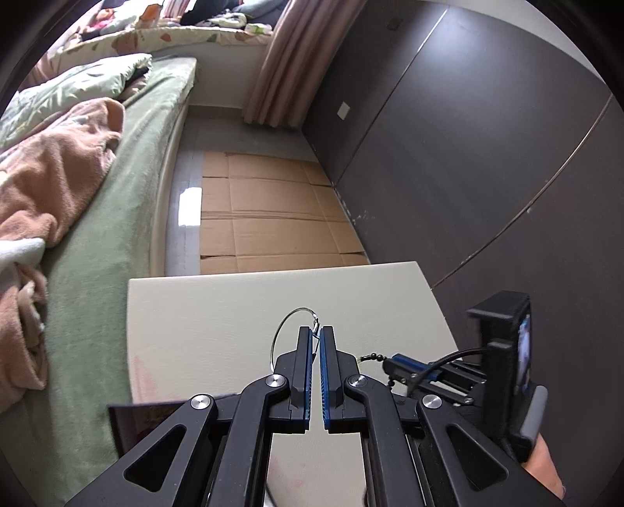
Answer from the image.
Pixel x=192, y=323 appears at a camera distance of 21 centimeters.
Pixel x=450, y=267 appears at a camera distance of 68 centimeters.
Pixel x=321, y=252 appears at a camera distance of 95 centimeters.
